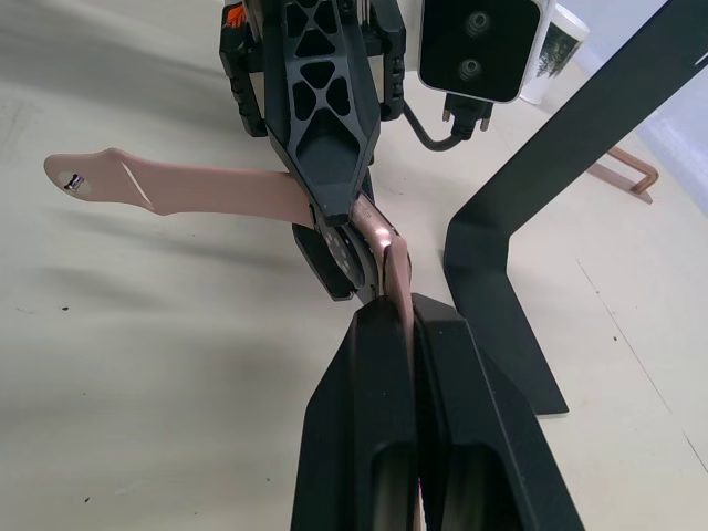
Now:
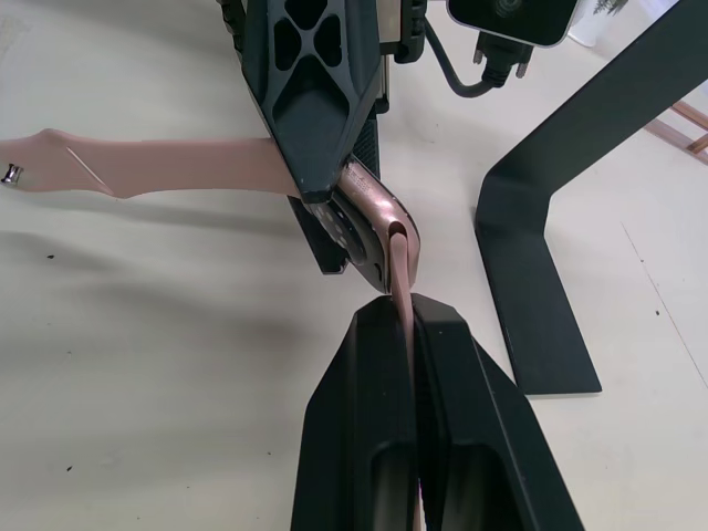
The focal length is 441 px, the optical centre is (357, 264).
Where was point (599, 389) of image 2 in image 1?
[566, 411]
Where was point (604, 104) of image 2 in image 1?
[544, 157]
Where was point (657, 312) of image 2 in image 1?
[615, 338]
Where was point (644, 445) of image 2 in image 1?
[611, 460]
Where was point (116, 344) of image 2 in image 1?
[126, 385]
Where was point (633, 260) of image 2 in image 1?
[589, 292]
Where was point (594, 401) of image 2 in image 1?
[562, 421]
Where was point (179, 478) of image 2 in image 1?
[187, 505]
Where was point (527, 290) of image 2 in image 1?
[494, 323]
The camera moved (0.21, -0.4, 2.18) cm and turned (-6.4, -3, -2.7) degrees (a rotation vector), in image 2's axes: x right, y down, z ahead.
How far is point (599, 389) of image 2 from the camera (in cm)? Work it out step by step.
In image 1: (566, 411)
Lens distortion: small
Without the rotation = (566, 411) rotated by (6.4, 3, 2.7) degrees = (582, 371)
Disparity in y = 371 − 389 = -18 px
Pixels from centre = 371 − 264 = 107 px
Depth = (focal length × move down − pixels from centre × move ahead) ÷ disparity = (441 × (-0.4) − 107 × 2.18) ÷ (-18) = (-176.4 − 233.26) ÷ (-18) = -409.66 ÷ (-18) = 22.8 cm
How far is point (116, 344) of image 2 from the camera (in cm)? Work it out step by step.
In image 1: (126, 385)
Lens distortion: small
Without the rotation = (126, 385) rotated by (6.4, 3, 2.7) degrees = (155, 321)
Disparity in x = 155 − 116 = 39 px
Pixels from centre = 155 − 357 = -202 px
Depth = (focal length × move right − pixels from centre × move ahead) ÷ disparity = (441 × 0.21 − (-202) × 2.18) ÷ 39 = (92.61 − (-440.36)) ÷ 39 = 532.97 ÷ 39 = 13.7 cm
